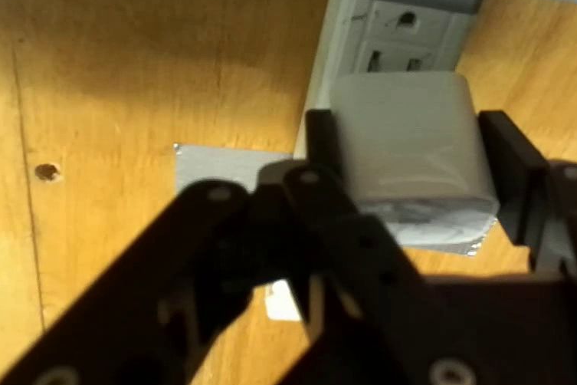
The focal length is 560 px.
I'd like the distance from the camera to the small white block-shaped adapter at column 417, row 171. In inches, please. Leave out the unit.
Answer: 6
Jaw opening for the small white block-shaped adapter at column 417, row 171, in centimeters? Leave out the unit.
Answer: 4
